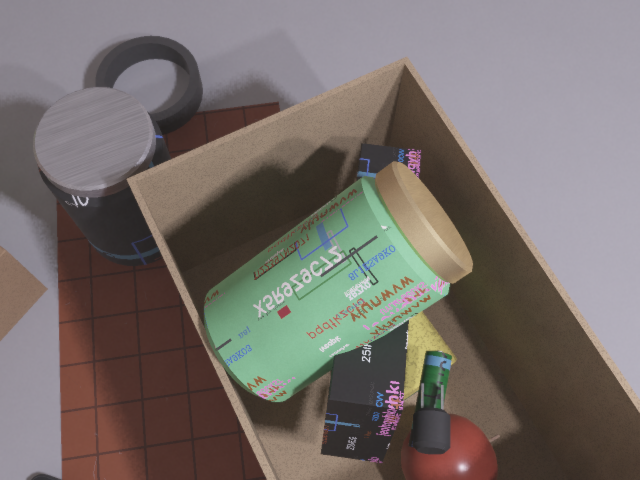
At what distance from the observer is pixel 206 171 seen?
1.574 feet

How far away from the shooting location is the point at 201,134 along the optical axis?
25.86 inches

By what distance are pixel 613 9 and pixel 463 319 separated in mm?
359

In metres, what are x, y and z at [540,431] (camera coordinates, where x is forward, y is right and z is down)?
(0.553, 0.167, 0.145)

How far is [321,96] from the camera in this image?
473mm

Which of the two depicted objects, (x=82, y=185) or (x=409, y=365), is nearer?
(x=82, y=185)

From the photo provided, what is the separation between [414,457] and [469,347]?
11.9 centimetres

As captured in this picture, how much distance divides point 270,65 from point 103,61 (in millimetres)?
152

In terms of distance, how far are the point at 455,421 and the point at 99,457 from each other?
26.7 cm

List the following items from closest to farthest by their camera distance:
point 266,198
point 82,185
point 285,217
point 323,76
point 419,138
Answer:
point 82,185 < point 419,138 < point 266,198 < point 285,217 < point 323,76

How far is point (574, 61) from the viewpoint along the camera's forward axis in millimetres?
690

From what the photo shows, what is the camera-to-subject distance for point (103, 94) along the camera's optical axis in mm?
505

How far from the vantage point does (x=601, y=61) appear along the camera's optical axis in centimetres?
69.0

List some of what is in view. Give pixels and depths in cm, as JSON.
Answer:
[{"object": "jar", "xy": [334, 283], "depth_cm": 37.6}]

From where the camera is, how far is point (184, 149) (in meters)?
0.651

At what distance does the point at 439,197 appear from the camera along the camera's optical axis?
20.95 inches

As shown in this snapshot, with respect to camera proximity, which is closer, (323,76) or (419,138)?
(419,138)

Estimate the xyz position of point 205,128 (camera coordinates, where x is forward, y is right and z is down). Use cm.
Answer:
(65.9, -10.4, -10.1)
